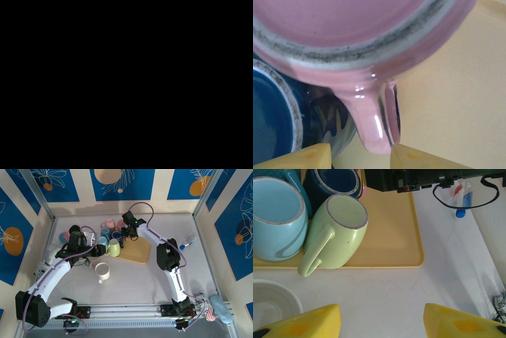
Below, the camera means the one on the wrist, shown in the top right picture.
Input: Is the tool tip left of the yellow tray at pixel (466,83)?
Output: Yes.
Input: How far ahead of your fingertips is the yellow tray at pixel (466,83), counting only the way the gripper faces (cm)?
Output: Around 6.9 centimeters.
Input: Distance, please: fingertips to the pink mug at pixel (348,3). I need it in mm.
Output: Around 66 millimeters.
